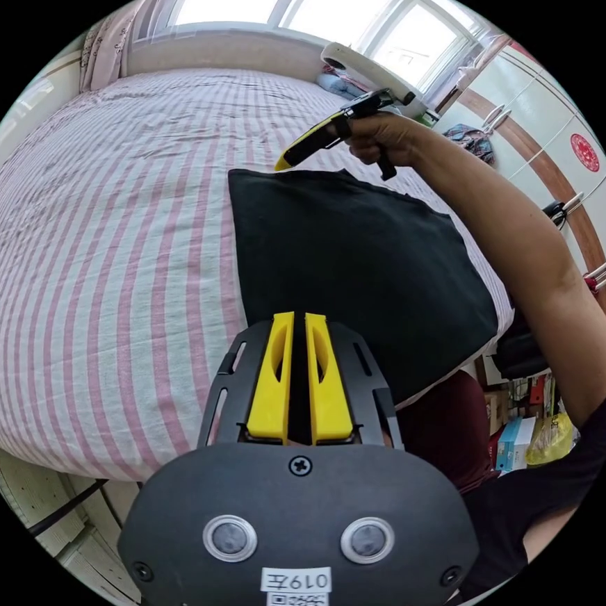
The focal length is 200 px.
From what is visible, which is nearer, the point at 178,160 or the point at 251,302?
the point at 251,302

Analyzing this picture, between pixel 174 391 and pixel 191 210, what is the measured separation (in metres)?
0.32

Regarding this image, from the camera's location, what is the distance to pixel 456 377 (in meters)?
0.51

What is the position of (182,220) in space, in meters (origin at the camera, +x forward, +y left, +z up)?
(0.301, 0.219, 0.154)

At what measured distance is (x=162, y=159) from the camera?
33.9 cm

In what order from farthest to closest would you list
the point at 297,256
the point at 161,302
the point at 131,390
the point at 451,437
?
1. the point at 451,437
2. the point at 297,256
3. the point at 161,302
4. the point at 131,390

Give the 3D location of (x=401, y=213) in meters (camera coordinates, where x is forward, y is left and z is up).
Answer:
(0.528, -0.302, 0.276)

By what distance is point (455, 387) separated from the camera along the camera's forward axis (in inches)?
19.20

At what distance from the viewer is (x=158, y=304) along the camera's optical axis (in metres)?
0.23

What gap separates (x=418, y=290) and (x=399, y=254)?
3.78 inches

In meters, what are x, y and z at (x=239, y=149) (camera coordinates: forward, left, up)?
(0.440, 0.173, 0.439)

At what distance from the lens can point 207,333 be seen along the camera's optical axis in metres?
0.25

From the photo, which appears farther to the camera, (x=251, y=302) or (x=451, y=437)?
(x=451, y=437)

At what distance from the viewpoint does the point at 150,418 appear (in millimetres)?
171

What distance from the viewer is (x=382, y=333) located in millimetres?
323

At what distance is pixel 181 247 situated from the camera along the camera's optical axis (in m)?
0.28

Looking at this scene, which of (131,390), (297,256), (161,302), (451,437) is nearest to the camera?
(131,390)

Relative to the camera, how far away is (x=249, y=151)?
1.469 ft

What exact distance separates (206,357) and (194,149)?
0.54 m

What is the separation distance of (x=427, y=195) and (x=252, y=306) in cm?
101.1

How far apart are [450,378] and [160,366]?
2.542 ft

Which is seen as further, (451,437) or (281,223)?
(451,437)

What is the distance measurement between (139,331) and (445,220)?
1041 mm
